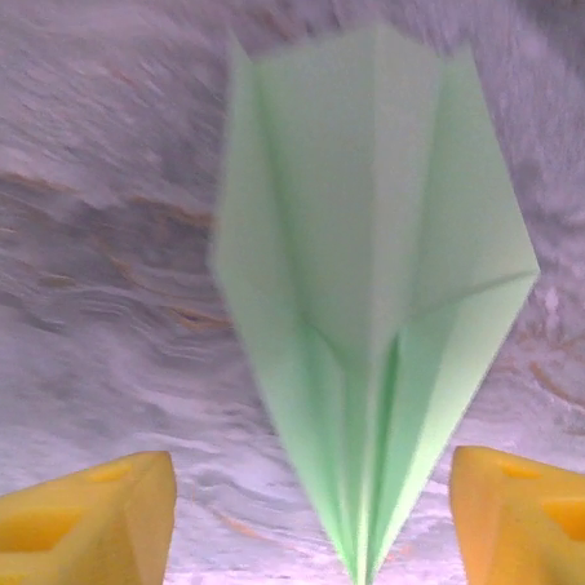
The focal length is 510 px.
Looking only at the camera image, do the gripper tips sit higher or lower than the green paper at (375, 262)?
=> In the camera image, the gripper tips appear lower than the green paper at (375, 262).
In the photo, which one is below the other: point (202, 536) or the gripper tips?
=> Point (202, 536) appears below the gripper tips in the photo.
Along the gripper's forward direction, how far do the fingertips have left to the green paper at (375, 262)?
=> For the fingertips to be even with the green paper at (375, 262), the arm must advance 0.099m.
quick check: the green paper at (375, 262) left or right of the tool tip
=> To grasp the green paper at (375, 262), the jaws have to slide right.
